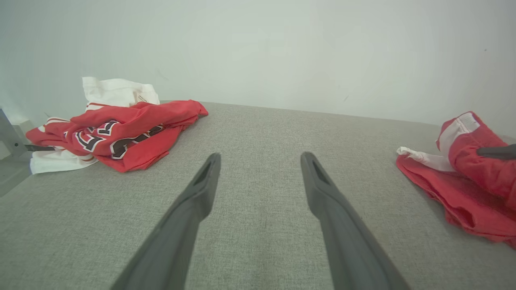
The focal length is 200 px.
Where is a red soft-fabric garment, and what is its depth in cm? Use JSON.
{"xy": [126, 135], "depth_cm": 23.9}
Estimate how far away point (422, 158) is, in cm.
26.9
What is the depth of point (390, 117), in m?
0.656
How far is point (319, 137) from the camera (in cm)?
35.1
